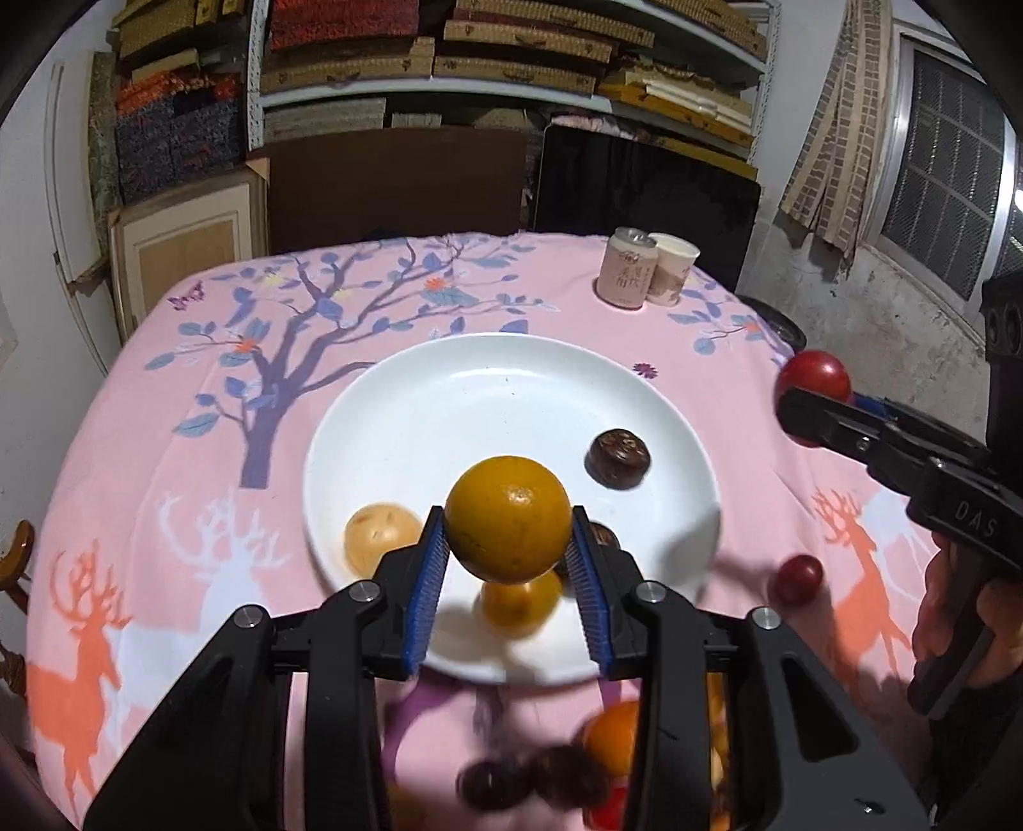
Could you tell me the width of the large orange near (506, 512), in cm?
~3.5 centimeters

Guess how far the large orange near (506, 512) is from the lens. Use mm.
~99 millimeters

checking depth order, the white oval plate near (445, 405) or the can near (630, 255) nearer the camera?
the white oval plate

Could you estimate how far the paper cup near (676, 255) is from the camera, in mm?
~432 millimeters

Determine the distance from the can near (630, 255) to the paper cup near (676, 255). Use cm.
~7.4 centimeters

